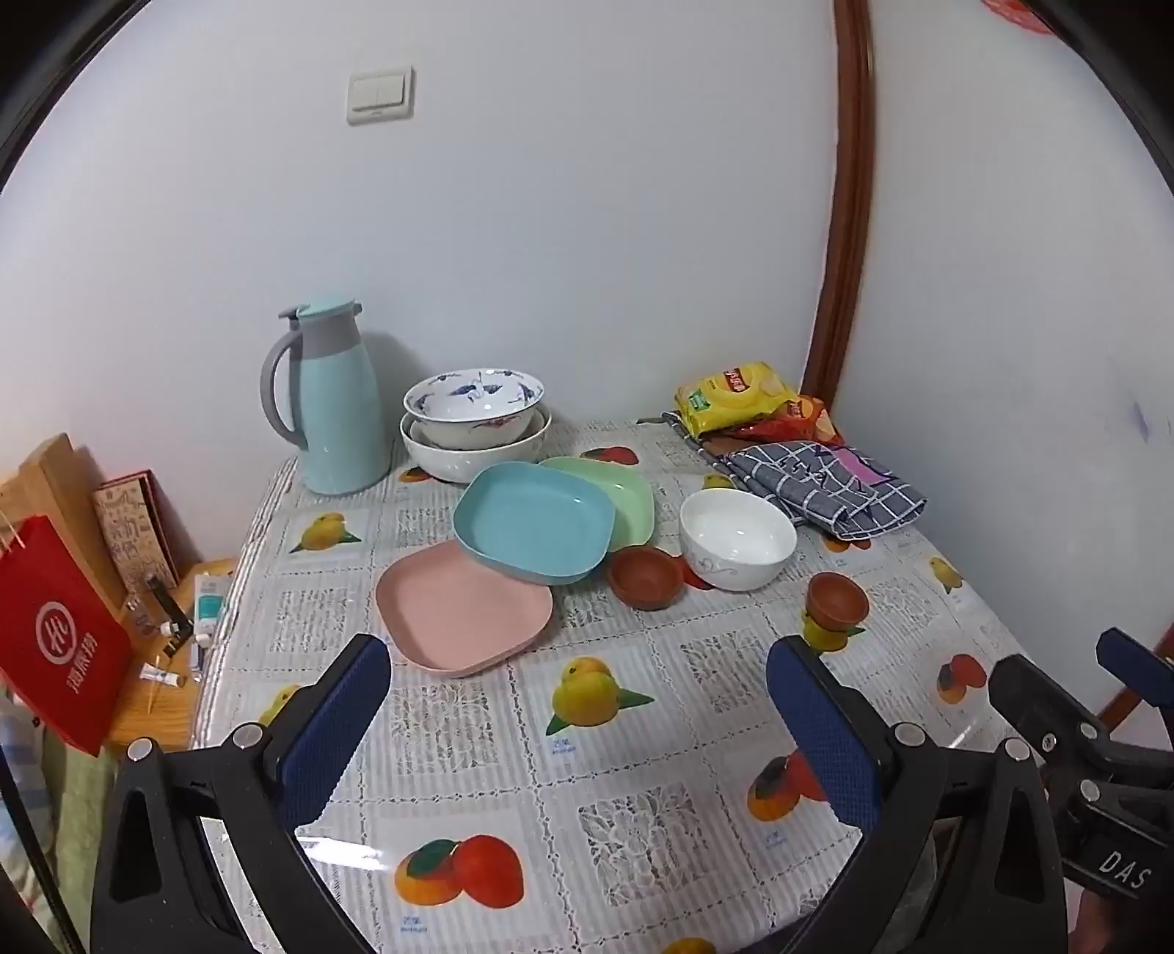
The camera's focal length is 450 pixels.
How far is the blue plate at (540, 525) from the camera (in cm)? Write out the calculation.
Real size ≈ 14.5 cm
Edges: (459, 501), (608, 544)
Size in pixels = √((608 − 459)² + (544 − 501)²) = 155 px
Depth = focal length × real size ÷ size in pixels = 450 × 14.5 ÷ 155 = 42.1 cm
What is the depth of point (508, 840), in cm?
23.2
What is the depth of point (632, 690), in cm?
33.9
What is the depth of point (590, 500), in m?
0.453
